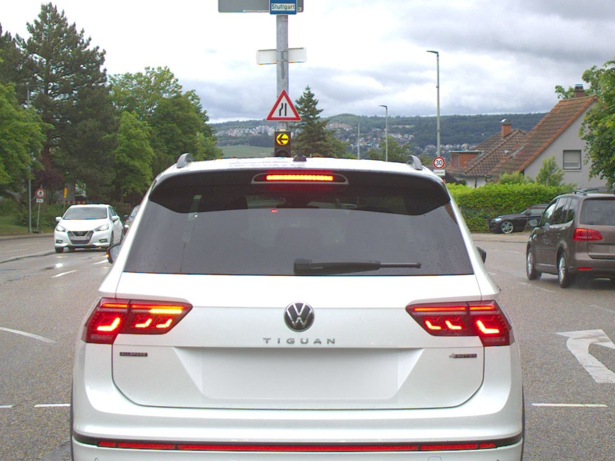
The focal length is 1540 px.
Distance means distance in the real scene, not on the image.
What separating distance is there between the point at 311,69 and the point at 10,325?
59.8 ft

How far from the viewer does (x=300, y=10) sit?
117 feet

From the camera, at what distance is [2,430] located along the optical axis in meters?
10.1

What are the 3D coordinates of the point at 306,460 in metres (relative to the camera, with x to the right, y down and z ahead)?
(0.00, 0.81, 5.48)

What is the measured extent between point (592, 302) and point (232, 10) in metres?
16.1

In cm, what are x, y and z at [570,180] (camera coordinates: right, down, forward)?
(1304, -249, 7594)

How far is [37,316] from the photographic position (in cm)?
1946

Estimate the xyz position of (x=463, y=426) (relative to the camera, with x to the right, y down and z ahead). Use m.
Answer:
(0.57, 0.71, 5.62)

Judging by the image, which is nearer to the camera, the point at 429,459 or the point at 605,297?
the point at 429,459

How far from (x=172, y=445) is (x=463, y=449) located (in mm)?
1049

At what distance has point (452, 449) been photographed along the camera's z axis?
5.55 meters

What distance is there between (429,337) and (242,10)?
30.8 meters

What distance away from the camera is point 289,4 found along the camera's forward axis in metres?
35.5

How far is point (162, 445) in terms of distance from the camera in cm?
558

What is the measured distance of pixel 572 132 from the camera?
79.6m

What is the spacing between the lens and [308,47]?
3588 cm

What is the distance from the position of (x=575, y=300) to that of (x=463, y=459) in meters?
17.0

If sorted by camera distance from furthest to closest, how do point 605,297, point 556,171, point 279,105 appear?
1. point 556,171
2. point 279,105
3. point 605,297

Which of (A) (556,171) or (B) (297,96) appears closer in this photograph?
(B) (297,96)

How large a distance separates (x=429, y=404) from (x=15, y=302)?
17287 mm

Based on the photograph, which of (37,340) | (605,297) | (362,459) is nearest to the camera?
(362,459)

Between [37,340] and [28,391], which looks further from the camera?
[37,340]

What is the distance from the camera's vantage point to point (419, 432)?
18.3 ft
